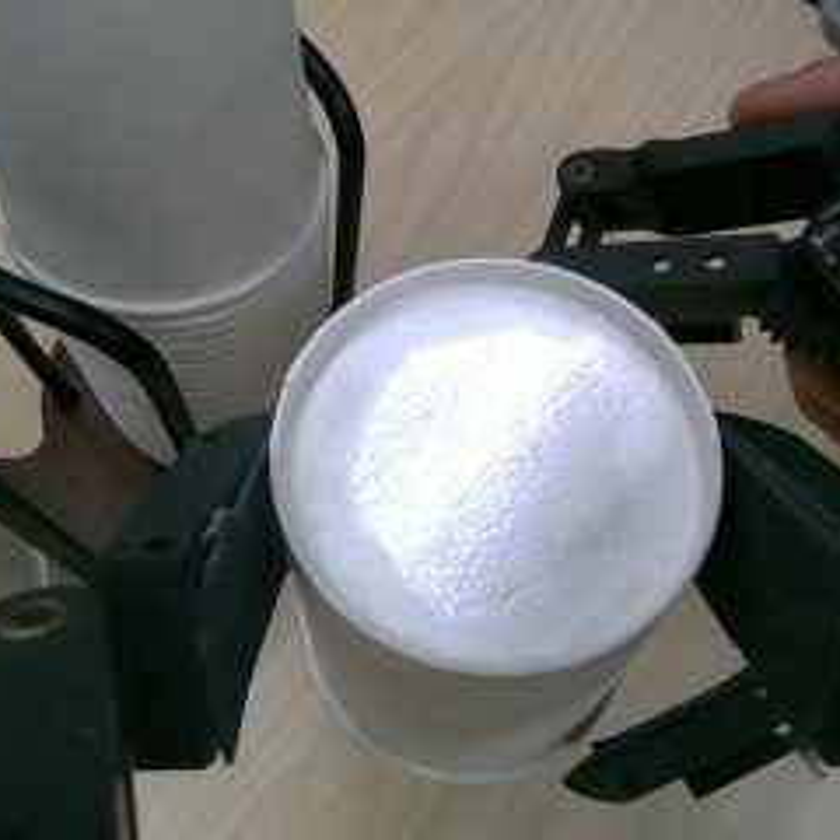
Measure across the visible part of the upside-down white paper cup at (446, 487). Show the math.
Actual size ≈ 4.7 cm
Endpoints: (287, 375), (650, 631)
Size in pixels = √((650 - 287)² + (631 - 375)²) = 444 px
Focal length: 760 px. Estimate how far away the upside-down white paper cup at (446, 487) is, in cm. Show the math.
Distance = focal length · actual size / size in pixels = 760 · 4.7 / 444 = 8.0 cm
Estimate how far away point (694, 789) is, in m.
0.133
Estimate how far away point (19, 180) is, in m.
0.137
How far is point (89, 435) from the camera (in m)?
0.251
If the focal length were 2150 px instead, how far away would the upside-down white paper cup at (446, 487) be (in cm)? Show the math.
Distance = focal length · actual size / size in pixels = 2150 · 4.7 / 444 = 22.8 cm
